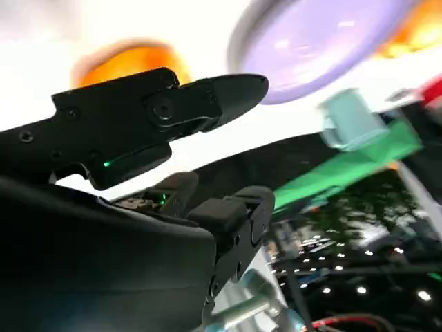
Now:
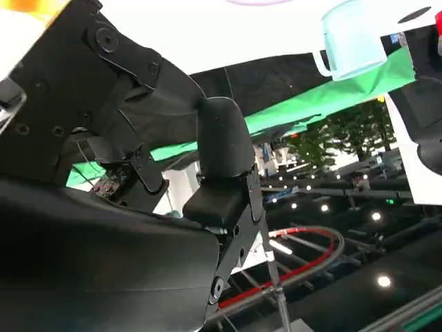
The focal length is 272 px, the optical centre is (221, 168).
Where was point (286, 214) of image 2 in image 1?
[320, 300]
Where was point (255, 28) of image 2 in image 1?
[273, 117]
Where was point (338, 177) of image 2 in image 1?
[369, 253]
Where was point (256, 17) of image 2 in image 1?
[274, 109]
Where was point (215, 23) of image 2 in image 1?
[243, 116]
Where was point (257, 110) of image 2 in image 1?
[278, 186]
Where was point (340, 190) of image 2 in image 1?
[375, 268]
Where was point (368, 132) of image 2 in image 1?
[391, 202]
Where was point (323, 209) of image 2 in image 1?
[360, 291]
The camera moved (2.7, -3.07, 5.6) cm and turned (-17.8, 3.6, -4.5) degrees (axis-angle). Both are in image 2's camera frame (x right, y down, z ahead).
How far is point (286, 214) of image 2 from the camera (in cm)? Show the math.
Match in image 1: (320, 300)
Lens distortion: small
Without the rotation = (320, 300) rotated by (17.8, -3.6, 4.5) degrees = (286, 211)
Parallax in y = 211 - 214 = -3 px, too small to triangulate
Depth by eye ~ 564.8 cm
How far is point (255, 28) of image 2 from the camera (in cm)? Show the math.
Match in image 1: (273, 117)
Lens distortion: small
Without the rotation = (273, 117) rotated by (17.8, -3.6, 4.5) degrees = (268, 26)
Parallax in x = 268 - 255 = 13 px
Pixels from centre = 268 - 221 = 47 px
Depth = (focal length * move right - pixels from centre * move ahead) / parallax = (272 * 2.7 - 47 * 5.6) / 13 = (734.4 - 263.2) / 13 = 471.2 / 13 = 36.2 cm
